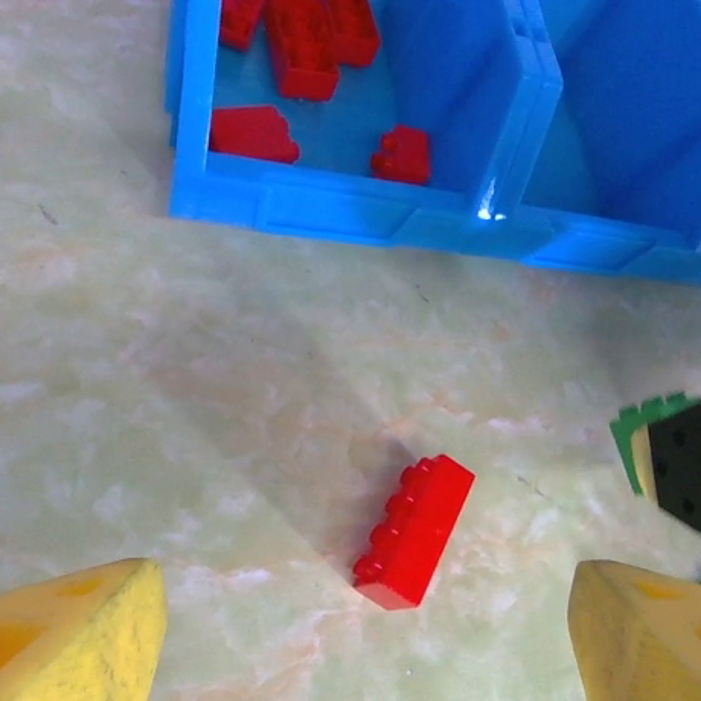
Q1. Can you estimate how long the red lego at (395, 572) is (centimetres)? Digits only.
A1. 6.8

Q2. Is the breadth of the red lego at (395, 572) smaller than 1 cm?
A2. Nope.

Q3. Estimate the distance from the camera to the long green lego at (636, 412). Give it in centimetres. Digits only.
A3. 29.4

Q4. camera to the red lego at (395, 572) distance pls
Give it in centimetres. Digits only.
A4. 23.8

